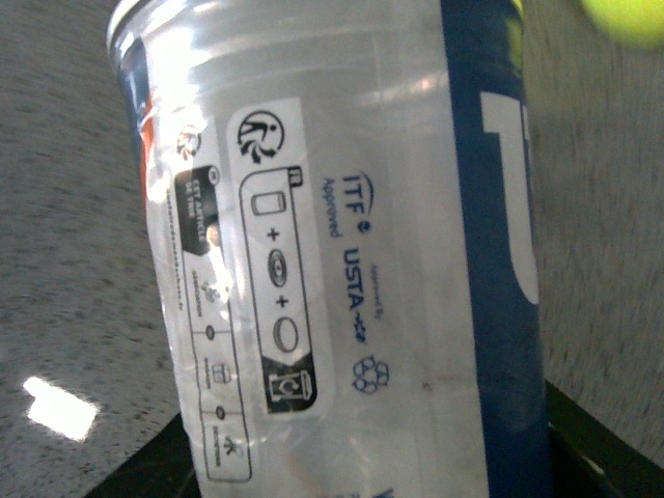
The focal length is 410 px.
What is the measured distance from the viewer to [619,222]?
159 mm

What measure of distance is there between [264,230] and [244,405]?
27mm

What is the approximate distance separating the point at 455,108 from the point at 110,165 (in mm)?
162

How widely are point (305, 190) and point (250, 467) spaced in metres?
0.04

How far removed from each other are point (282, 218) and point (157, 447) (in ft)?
0.13

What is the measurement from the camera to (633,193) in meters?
0.16

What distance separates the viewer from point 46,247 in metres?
0.17

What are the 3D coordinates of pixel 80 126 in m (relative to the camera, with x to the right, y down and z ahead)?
(-0.110, -0.056, 0.178)

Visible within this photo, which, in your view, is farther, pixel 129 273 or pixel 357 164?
pixel 129 273

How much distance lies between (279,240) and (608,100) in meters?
0.17

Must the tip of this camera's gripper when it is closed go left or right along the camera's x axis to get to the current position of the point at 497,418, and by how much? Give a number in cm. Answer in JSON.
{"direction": "right", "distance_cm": 1.7}

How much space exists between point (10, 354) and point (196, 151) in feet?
0.54

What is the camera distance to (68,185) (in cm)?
17.6

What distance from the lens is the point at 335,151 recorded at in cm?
6.0

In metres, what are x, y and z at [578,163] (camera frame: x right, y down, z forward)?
(0.097, -0.036, 0.162)

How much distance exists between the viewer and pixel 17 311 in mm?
172

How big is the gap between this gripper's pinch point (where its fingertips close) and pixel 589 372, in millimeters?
107

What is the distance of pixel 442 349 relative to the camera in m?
0.06

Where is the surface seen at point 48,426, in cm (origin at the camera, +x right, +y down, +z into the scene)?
(-11.5, 7.0, 16.6)

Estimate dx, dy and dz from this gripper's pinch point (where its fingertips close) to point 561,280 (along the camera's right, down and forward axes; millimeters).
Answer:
(81, -12, 58)

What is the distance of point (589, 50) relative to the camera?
16.5 centimetres

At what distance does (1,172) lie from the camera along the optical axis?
179 millimetres

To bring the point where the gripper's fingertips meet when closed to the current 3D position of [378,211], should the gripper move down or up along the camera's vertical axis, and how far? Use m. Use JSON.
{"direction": "up", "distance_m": 0.029}

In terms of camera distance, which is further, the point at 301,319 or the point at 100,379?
the point at 100,379

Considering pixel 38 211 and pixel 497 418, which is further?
pixel 38 211
